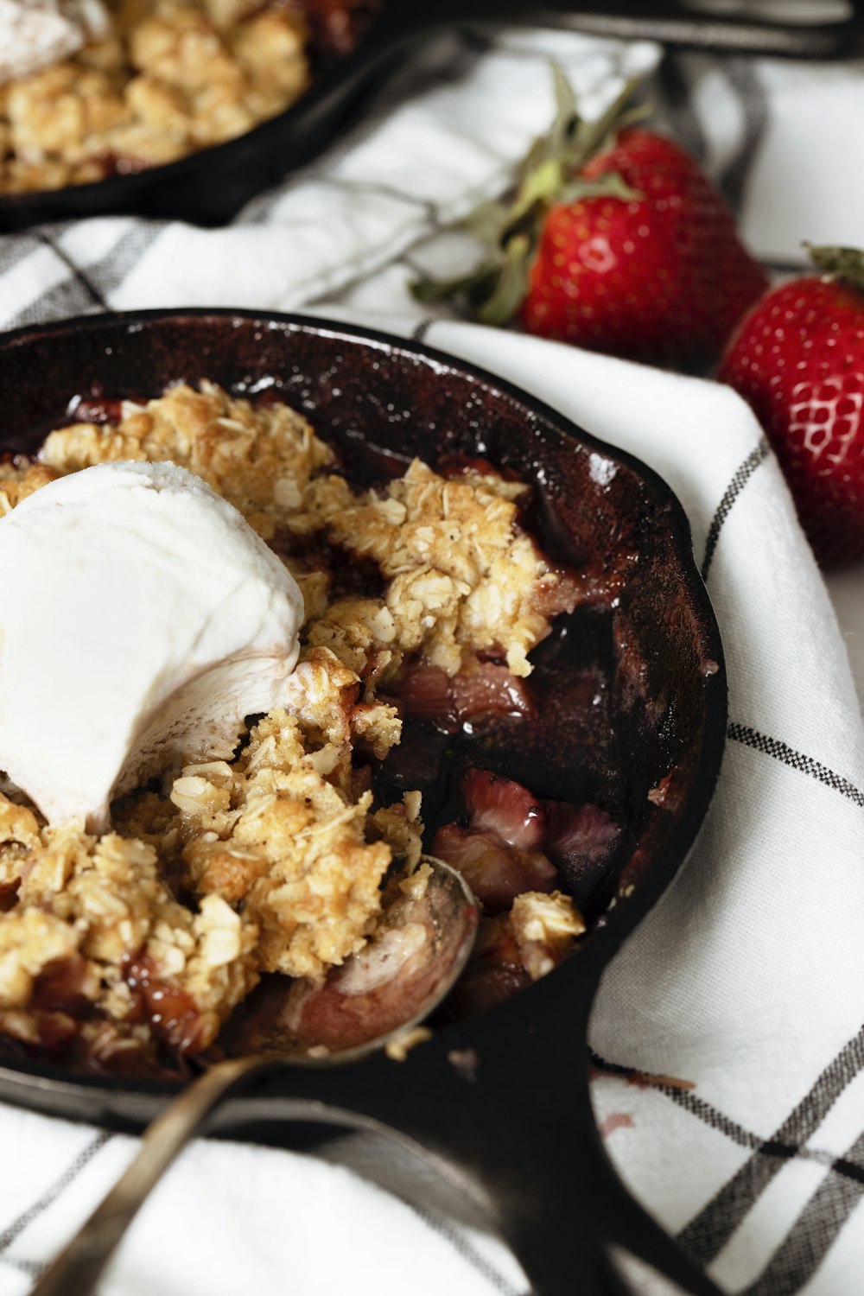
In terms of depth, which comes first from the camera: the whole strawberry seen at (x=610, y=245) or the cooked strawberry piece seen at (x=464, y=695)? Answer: the cooked strawberry piece
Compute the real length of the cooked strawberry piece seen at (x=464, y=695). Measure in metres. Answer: 0.021 m
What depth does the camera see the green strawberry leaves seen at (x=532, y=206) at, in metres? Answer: 0.408 m
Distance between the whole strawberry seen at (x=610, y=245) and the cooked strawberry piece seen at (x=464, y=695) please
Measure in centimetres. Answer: 10.9 cm
